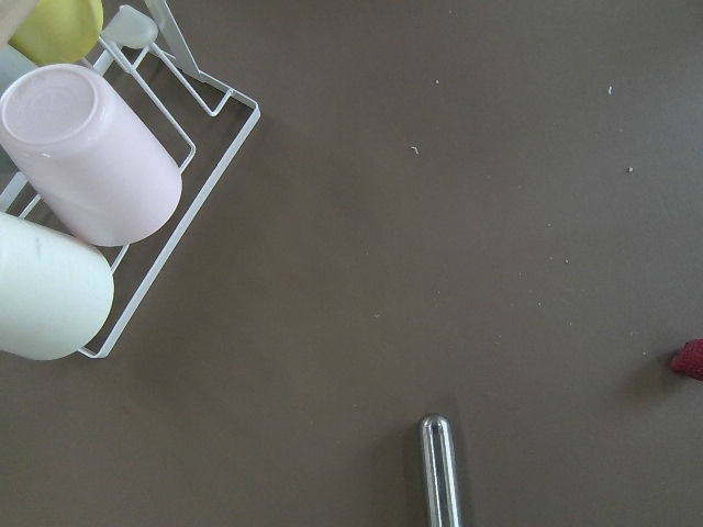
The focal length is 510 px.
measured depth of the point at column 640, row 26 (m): 0.444
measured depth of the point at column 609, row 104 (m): 0.429
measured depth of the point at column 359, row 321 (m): 0.390
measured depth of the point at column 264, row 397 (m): 0.377
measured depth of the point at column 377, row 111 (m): 0.421
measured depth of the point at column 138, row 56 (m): 0.418
